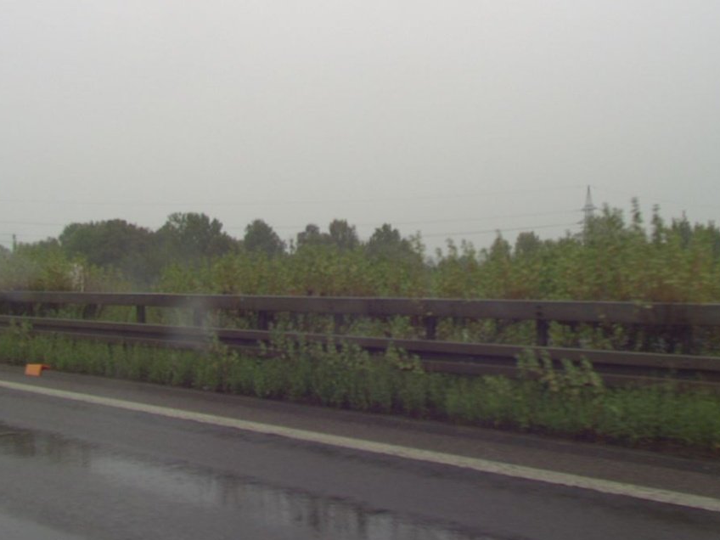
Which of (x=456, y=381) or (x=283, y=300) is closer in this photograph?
(x=456, y=381)

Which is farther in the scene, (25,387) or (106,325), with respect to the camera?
(106,325)

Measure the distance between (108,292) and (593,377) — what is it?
932 cm

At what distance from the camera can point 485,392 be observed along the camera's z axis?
869 cm

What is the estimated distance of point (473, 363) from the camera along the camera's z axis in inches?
325

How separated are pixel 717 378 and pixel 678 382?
0.96ft

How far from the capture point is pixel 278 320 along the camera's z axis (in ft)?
39.7

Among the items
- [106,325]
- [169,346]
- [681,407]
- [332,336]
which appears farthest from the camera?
[106,325]

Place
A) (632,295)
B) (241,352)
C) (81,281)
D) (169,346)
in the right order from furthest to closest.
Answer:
(81,281) → (169,346) → (241,352) → (632,295)

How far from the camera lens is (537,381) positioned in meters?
7.57

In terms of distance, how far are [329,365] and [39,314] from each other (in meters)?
8.15

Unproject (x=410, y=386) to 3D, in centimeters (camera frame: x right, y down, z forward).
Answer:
(51, 114, 854)

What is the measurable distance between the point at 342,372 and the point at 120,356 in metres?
4.11

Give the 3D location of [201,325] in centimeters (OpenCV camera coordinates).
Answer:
(-216, 74, 1157)

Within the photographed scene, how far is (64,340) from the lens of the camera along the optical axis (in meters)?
12.9

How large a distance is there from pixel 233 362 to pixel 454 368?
3327mm

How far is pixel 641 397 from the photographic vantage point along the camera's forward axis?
705 centimetres

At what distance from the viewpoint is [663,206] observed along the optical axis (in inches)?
288

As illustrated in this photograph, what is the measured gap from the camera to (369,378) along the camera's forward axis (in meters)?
8.83

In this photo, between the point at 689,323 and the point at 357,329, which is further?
the point at 357,329

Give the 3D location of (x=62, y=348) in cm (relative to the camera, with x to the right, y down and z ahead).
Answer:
(-450, 115, 1276)

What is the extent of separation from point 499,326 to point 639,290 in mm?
1722

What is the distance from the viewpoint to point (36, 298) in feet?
46.3
